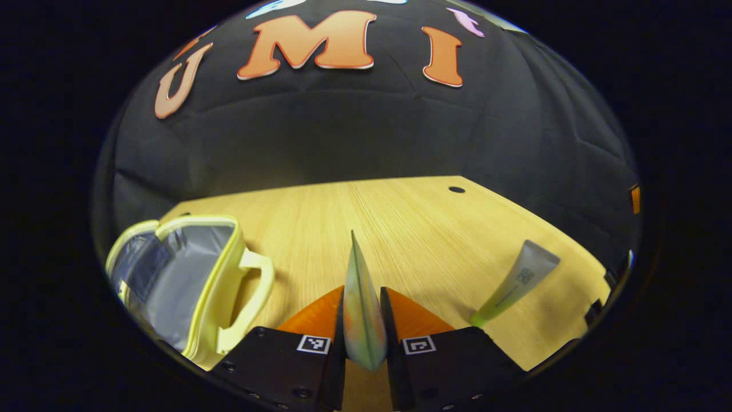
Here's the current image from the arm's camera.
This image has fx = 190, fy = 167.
What's the z-distance of pixel (x=425, y=313) from the camera?
[1] 1 inch
[2] 7 inches
[3] 2 inches
[4] 4 inches
[4]

Tell me the distance from the camera to pixel (x=283, y=86).
[1] 31 inches
[2] 15 inches
[3] 66 inches
[4] 7 inches
[2]

Say whether pixel (x=226, y=249) is located less than 4 inches from the camera that shot this.
[1] No
[2] Yes
[1]

Please estimate how far pixel (x=316, y=80) lies from pixel (x=425, y=313).
[1] 43 inches
[2] 23 inches
[3] 12 inches
[2]

What's the depth of pixel (x=316, y=80) in this frame?
[1] 15 inches
[2] 7 inches
[1]

camera to pixel (x=355, y=161) distance pls
[1] 15 inches
[2] 31 inches
[3] 21 inches
[4] 11 inches
[3]

If you measured from the camera, how much farther would pixel (x=300, y=151) be than pixel (x=301, y=315)?
[1] 16 inches
[2] 33 inches
[1]

